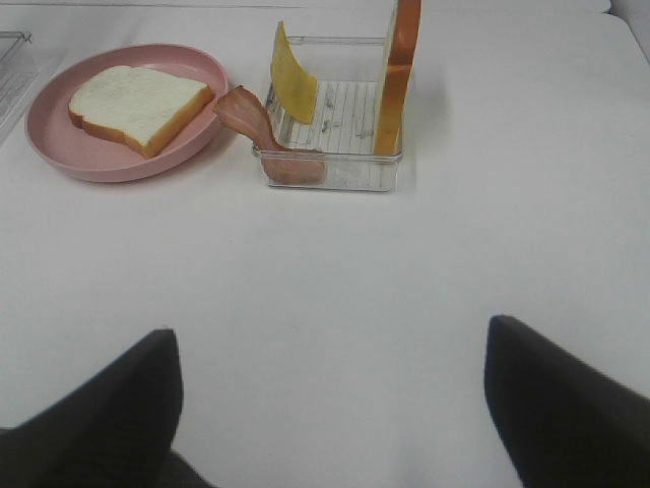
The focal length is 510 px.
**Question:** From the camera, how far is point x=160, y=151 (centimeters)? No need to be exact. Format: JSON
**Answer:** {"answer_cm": 51}

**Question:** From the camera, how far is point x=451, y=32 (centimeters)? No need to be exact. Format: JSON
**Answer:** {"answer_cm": 64}

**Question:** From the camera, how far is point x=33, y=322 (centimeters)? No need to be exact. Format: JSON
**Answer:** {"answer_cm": 40}

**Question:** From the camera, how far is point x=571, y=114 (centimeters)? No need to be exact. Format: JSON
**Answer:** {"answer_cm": 53}

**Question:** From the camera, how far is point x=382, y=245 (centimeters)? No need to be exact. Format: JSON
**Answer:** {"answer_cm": 43}

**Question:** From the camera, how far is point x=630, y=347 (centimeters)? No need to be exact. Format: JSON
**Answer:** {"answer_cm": 36}

